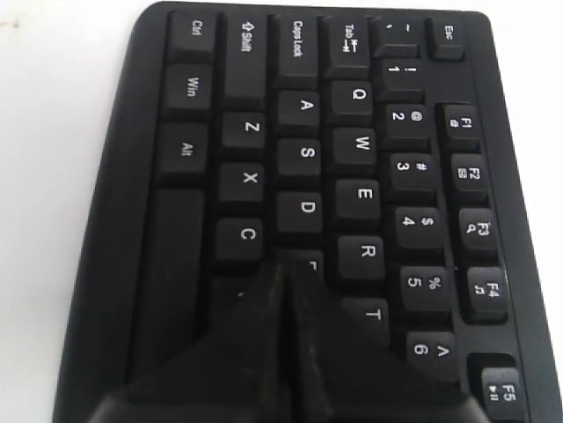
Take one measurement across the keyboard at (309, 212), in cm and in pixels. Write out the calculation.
Real size ~ 14.4 cm
Edges: (91, 212), (525, 212)
Size in the image = 525 - 91 = 434 px
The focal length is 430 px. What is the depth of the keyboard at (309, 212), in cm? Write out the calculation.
Distance from the camera = focal length * real size / size in the image = 430 * 14.4 / 434 = 14.3 cm
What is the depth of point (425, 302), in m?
0.132
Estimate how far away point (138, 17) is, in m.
0.183
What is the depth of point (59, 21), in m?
0.180
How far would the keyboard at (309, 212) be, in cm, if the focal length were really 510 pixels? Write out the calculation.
Distance from the camera = focal length * real size / size in the image = 510 * 14.4 / 434 = 16.9 cm
